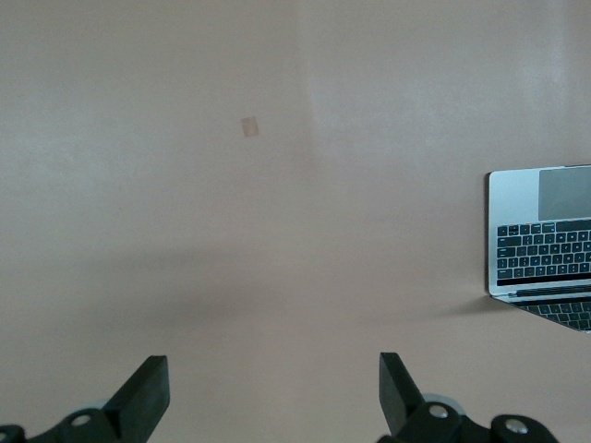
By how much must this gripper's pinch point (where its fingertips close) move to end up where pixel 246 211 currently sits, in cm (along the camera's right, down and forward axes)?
(-7.5, -8.5, 42.4)

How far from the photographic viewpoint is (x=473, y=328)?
62.2 centimetres

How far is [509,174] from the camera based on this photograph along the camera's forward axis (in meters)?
0.580

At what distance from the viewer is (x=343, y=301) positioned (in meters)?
0.612

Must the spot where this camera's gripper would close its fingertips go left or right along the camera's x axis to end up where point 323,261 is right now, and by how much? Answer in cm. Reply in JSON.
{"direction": "right", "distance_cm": 5.3}

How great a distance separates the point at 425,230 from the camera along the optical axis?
0.596 m

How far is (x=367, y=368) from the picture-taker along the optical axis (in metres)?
0.630

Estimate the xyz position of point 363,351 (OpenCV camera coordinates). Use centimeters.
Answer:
(11.4, 22.0, 62.5)

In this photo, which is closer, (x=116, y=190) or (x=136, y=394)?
(x=136, y=394)

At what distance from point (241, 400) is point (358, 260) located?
32.6 centimetres

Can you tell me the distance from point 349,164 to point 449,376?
0.415 m

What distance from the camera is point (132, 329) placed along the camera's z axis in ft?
2.016

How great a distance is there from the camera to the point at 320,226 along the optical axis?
0.593 meters

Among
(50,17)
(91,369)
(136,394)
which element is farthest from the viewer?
(91,369)

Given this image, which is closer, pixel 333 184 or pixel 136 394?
pixel 136 394

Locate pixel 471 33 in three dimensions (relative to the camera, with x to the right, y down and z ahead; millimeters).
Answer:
(270, -299, 552)

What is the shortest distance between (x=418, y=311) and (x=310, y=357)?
0.204m

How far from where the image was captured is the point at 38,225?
587mm

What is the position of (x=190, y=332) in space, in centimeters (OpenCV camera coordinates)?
(-18.6, 18.5, 61.7)

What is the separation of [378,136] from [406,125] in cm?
4.9

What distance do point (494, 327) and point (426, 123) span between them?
373mm

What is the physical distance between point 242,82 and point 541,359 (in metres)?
0.701

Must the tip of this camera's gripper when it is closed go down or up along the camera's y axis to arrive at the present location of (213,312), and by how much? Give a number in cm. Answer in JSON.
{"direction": "down", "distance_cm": 8.7}

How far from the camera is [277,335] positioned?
0.619 meters

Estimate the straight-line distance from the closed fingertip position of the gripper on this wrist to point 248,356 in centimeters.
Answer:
49.5

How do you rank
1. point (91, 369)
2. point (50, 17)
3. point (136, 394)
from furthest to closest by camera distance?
point (91, 369) → point (50, 17) → point (136, 394)

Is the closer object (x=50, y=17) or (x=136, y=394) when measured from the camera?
(x=136, y=394)
